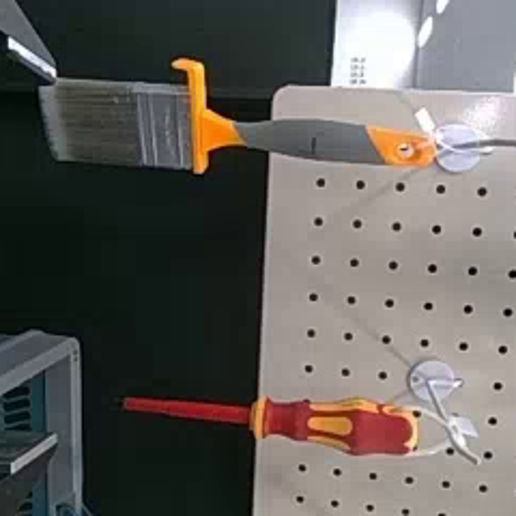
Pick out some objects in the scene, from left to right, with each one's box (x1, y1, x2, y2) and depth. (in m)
red yellow screwdriver: [123, 398, 419, 456]; 0.276 m
white pegboard hook: [408, 359, 482, 464]; 0.355 m

